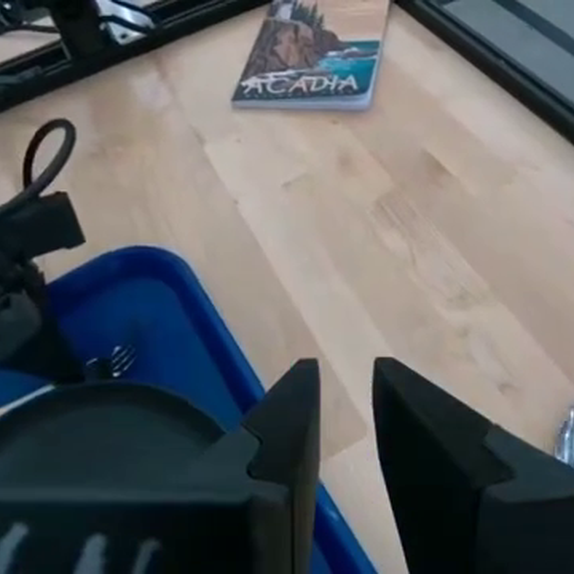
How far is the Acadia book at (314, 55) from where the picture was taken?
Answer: The depth is 584 mm.
